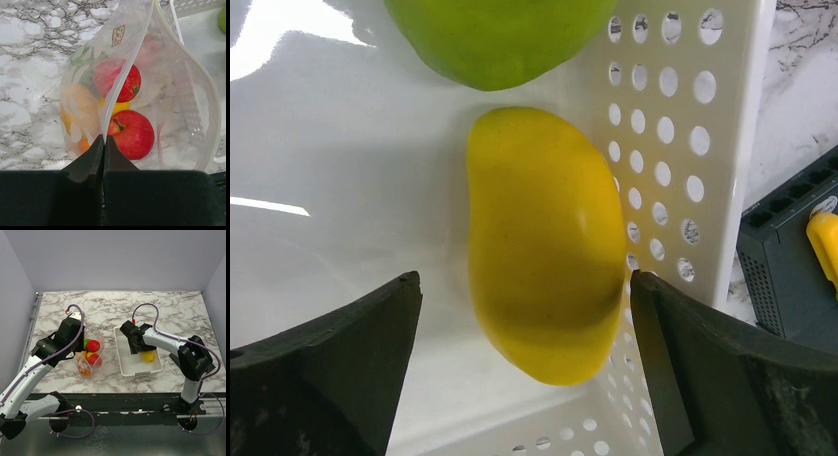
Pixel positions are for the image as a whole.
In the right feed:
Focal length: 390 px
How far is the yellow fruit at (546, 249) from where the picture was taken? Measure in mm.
133 millimeters from the camera.
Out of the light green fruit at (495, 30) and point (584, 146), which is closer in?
That would be the light green fruit at (495, 30).
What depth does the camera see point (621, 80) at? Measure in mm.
Around 142 millimeters.
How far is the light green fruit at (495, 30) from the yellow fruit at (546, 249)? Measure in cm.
Roughly 7 centimeters in a straight line.
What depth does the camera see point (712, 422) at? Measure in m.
Estimated at 0.08 meters.
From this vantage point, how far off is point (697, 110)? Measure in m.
Roughly 0.11 meters.
